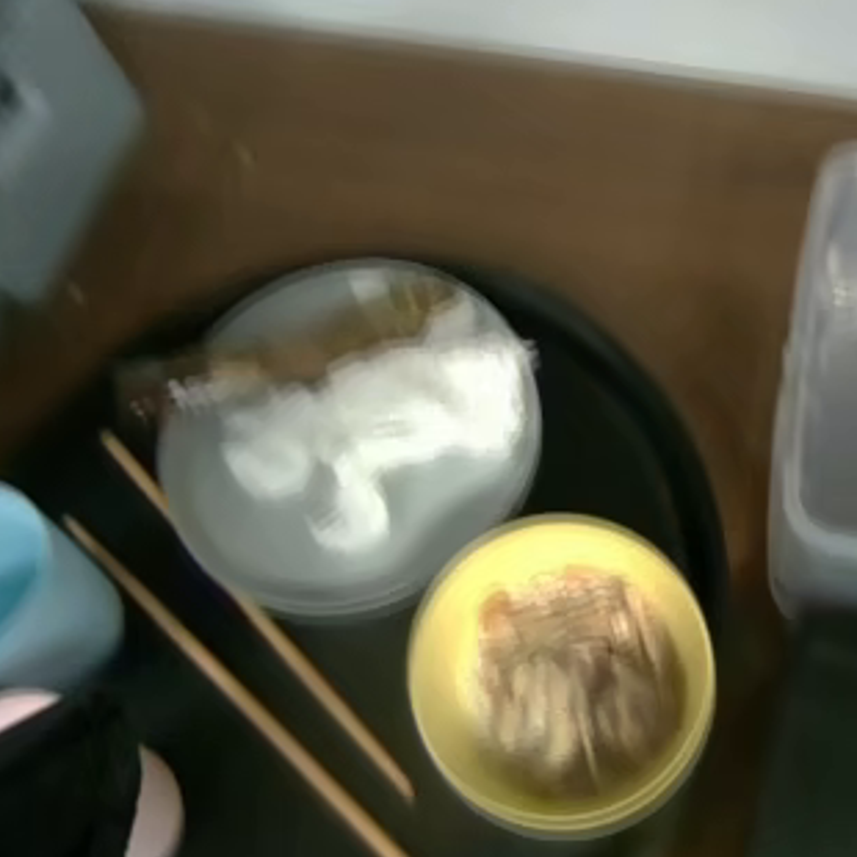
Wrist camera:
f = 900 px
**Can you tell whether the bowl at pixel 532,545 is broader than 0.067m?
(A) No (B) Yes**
B

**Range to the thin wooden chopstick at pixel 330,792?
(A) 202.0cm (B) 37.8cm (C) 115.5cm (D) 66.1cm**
B

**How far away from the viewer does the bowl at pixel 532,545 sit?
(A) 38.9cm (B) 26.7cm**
A

